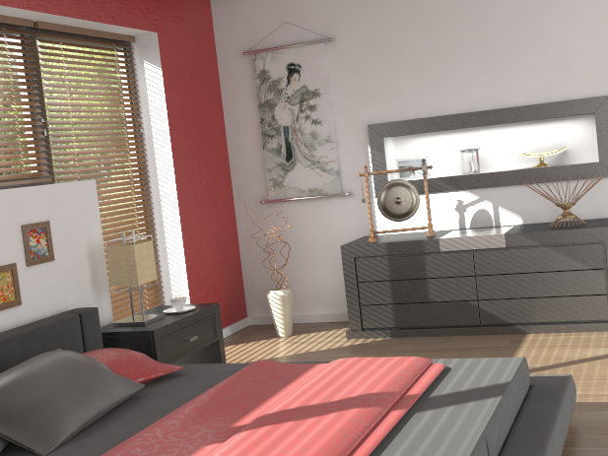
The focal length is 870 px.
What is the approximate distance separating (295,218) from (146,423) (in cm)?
327

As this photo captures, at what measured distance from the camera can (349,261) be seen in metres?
5.59

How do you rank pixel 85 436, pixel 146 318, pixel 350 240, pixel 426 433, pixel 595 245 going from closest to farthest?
pixel 426 433 → pixel 85 436 → pixel 146 318 → pixel 595 245 → pixel 350 240

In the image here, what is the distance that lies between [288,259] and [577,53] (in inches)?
96.6

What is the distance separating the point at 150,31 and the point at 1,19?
47.1 inches

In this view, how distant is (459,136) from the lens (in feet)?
19.8

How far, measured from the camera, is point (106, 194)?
5432 millimetres

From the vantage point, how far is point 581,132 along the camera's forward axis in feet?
18.8

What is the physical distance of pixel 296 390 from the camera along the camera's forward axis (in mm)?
3186

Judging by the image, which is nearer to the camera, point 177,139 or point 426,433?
point 426,433

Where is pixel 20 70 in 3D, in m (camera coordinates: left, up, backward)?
(1.51, 0.84, -4.69)

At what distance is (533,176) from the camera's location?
5628 mm

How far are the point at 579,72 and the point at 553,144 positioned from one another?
1.83ft

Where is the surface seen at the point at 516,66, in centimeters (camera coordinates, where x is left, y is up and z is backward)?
(-138, 105, -560)

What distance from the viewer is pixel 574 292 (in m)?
5.09

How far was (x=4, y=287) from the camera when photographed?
407cm

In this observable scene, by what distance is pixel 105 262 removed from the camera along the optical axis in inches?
189

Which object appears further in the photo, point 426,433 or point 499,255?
point 499,255

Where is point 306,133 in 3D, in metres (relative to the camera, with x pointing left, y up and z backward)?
(-0.02, 0.67, -6.18)

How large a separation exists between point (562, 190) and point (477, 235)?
0.75 meters

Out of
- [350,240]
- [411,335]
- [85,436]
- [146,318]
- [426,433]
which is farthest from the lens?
[350,240]

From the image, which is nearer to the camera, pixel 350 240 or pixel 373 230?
pixel 373 230

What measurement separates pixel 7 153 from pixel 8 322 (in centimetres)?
102
